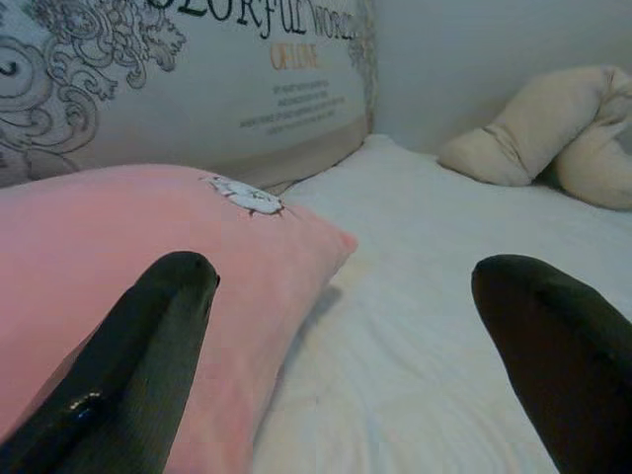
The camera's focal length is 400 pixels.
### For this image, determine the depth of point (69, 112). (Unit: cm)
34.6 cm

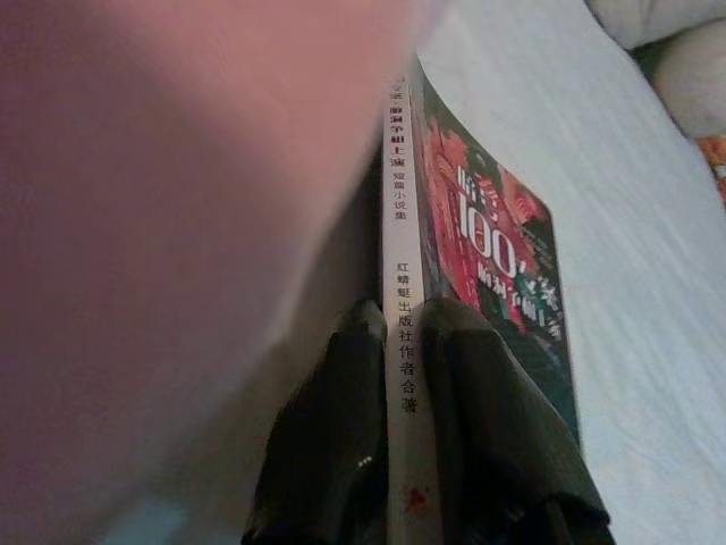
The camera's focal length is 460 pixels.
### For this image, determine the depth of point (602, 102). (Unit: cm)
50.6 cm

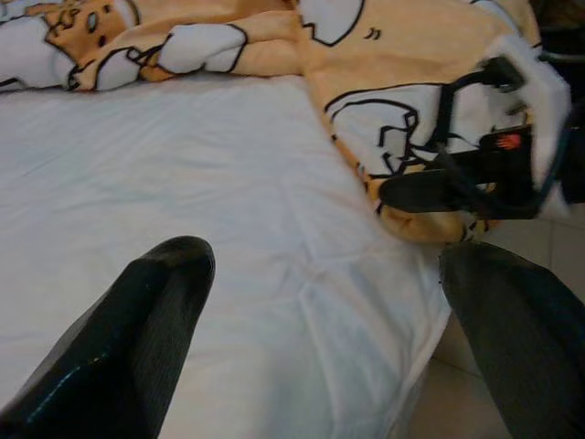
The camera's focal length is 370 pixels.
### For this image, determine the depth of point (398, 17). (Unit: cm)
42.7 cm

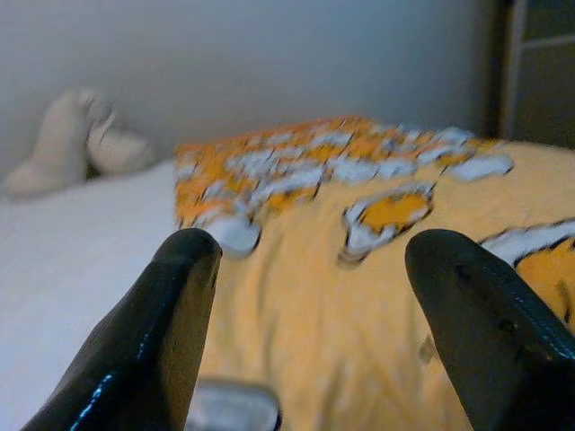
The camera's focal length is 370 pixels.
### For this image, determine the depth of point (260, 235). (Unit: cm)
58.6 cm

